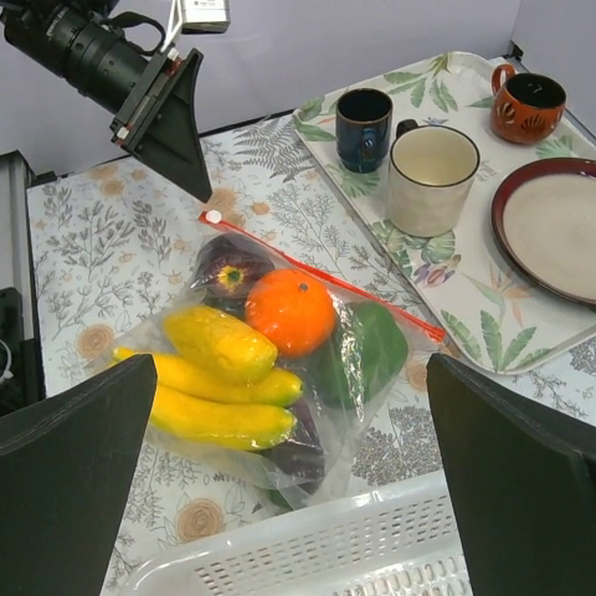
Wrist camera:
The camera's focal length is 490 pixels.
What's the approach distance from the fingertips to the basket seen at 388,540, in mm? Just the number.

15

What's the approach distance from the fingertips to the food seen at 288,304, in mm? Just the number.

166

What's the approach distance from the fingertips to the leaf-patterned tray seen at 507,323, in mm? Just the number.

218

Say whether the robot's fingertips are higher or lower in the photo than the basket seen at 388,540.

Higher

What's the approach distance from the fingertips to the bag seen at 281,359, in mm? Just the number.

133

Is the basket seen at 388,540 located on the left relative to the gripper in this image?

No

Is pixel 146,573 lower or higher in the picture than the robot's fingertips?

Lower

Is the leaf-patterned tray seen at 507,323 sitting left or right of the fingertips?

right

